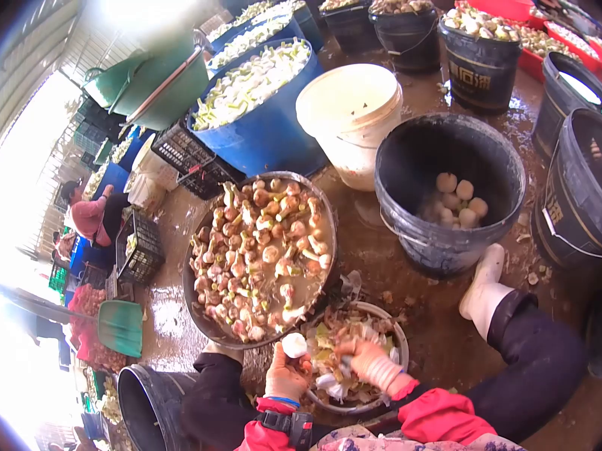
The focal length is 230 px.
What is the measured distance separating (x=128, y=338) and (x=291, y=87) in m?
1.755

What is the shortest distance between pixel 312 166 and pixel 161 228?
1.219 metres

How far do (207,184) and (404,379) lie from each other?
49.04 inches

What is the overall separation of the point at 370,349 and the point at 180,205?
153.9 centimetres

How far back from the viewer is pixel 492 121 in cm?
69.5

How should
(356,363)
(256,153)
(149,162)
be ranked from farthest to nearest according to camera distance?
(149,162)
(256,153)
(356,363)

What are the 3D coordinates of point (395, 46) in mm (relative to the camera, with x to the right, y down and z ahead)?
(489, -975, 903)

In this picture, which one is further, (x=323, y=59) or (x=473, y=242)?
(x=323, y=59)

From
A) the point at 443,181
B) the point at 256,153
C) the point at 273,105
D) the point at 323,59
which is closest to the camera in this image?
the point at 443,181

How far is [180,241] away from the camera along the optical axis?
4.251 ft

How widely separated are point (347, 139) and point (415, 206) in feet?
0.977

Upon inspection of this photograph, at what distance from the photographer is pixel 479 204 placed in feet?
1.611

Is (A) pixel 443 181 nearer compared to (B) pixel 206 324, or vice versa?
(A) pixel 443 181

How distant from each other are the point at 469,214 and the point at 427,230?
268mm

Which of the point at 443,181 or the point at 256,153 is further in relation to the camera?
the point at 256,153

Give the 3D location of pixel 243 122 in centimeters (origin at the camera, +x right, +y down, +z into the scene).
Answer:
(-19.4, -34.2, 70.5)

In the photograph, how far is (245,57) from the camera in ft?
3.119

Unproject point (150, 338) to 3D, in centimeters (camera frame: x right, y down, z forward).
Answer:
(-94.8, 69.0, 110.1)

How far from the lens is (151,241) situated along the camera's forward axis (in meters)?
1.332

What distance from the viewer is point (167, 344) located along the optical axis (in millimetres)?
1020

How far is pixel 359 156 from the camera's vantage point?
688 mm

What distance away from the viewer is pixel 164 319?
1079 mm

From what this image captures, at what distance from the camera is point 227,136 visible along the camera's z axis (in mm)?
736
